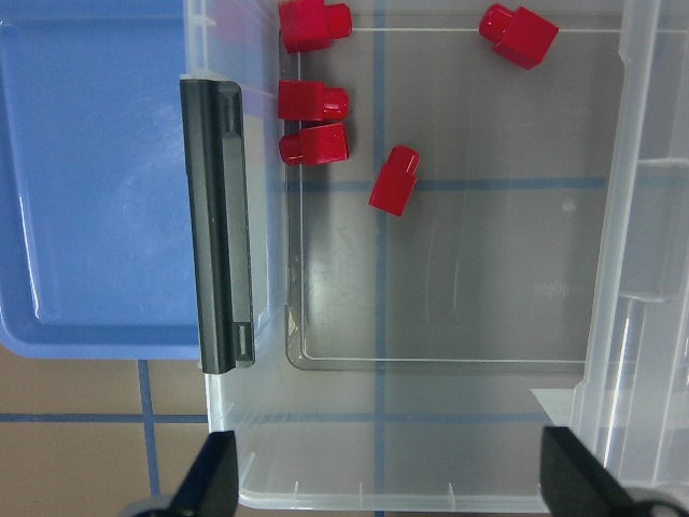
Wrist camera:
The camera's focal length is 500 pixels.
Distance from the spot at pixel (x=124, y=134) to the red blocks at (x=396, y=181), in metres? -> Roughly 0.249 m
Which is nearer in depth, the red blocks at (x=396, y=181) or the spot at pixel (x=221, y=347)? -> The spot at pixel (x=221, y=347)
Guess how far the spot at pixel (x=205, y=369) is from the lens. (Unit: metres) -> Roughly 0.313 m
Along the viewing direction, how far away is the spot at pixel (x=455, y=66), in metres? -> Roughly 0.430 m
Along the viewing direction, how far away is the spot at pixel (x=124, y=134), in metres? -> Roughly 0.450 m
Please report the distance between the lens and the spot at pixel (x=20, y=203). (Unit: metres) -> Roughly 0.463 m
